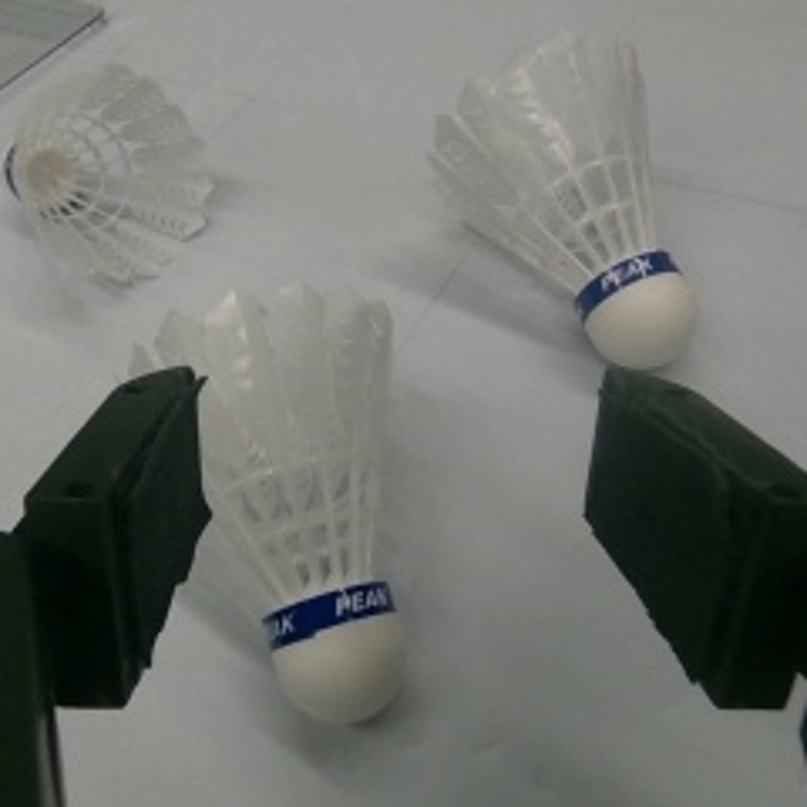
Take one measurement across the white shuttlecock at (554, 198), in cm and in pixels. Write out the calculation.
True span ≈ 7.2 cm
Edges: (520, 55), (588, 339)
Span in the image = √((588 - 520)² + (339 - 55)²) = 292 px
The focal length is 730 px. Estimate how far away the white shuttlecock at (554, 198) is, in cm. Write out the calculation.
Depth = focal length · true span / span in the image = 730 · 7.2 / 292 = 18.0 cm
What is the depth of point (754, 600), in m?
0.072
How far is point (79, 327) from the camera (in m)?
0.231
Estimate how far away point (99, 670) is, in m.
0.073
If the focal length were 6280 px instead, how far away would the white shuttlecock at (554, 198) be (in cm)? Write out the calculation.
Depth = focal length · true span / span in the image = 6280 · 7.2 / 292 = 154.8 cm
